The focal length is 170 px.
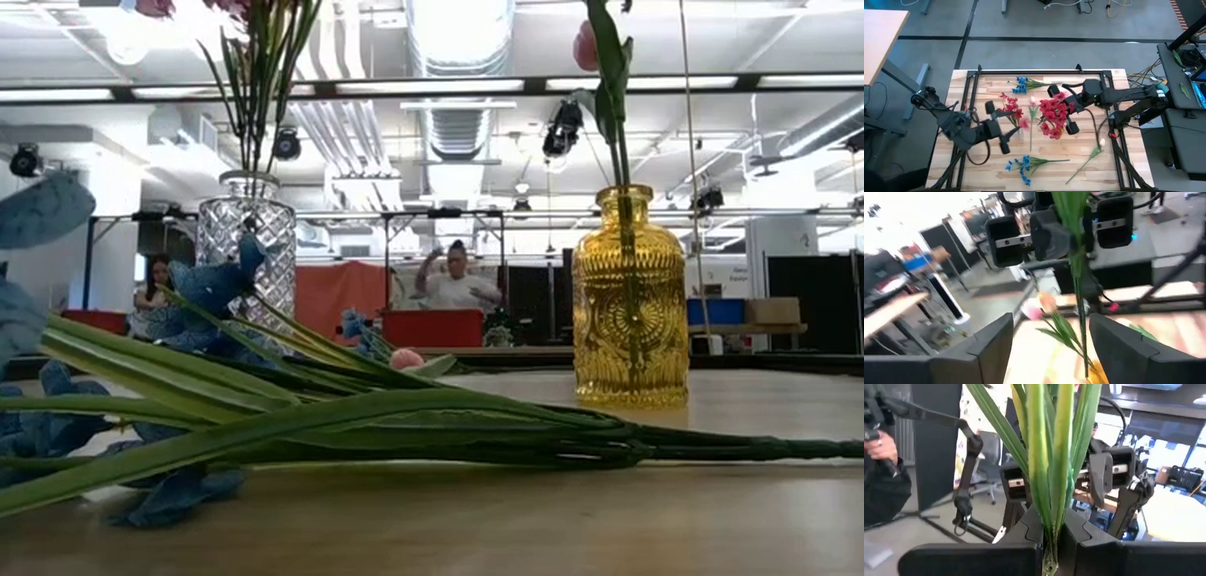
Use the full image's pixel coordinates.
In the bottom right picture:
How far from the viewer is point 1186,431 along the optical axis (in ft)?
11.696

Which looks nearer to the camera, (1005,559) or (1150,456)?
(1005,559)

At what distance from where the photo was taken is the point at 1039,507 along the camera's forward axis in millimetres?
77

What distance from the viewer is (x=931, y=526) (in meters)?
1.976

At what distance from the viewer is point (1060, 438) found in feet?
0.224

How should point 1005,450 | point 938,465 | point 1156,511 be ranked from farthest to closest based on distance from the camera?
point 1005,450, point 938,465, point 1156,511

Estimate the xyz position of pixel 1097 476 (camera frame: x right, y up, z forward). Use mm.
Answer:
(73, 2, 196)

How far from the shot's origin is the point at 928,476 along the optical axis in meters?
2.138

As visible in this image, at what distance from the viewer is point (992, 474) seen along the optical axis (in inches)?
108.60

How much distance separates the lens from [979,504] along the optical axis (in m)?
2.611

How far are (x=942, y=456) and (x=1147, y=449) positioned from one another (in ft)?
13.571

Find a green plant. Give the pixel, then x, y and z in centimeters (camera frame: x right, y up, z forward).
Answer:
(1049, 536), at (0.7, -2.6, 8.0)

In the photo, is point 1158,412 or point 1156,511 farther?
point 1158,412

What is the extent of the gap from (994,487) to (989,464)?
471 millimetres

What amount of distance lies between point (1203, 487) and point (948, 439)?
4178 millimetres

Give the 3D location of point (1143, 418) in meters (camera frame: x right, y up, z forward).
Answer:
(2.484, 1.364, 3.888)

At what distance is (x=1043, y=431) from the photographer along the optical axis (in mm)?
68

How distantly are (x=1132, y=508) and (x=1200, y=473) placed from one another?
11.329 ft
